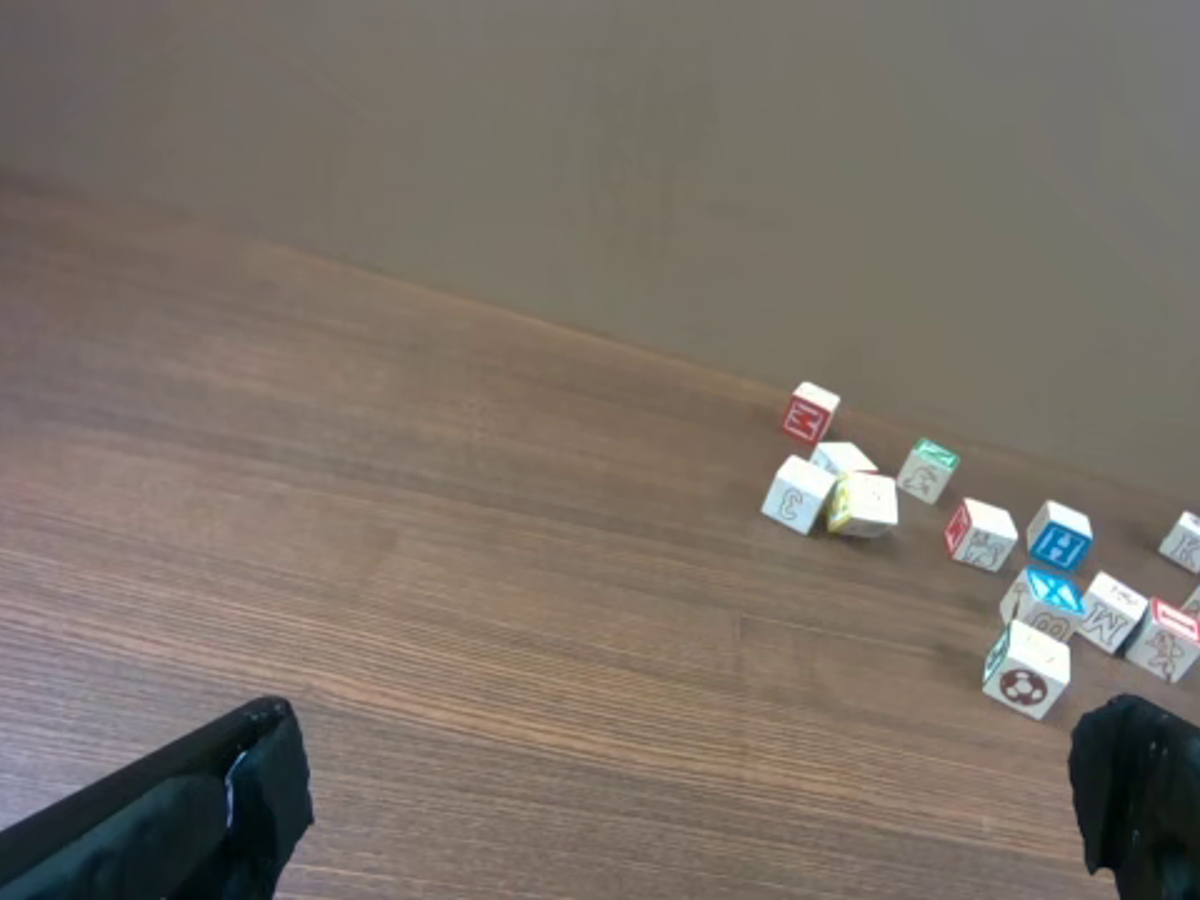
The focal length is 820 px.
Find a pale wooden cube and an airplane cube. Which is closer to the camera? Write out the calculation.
Pale wooden cube: pixel (1021, 676), depth ≈ 39.1 cm
Airplane cube: pixel (983, 536), depth ≈ 49.1 cm
Depths: 39.1 < 49.1
Closer to the camera: pale wooden cube
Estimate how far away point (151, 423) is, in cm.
38.0
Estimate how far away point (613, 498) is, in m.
0.446
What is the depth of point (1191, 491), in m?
0.708
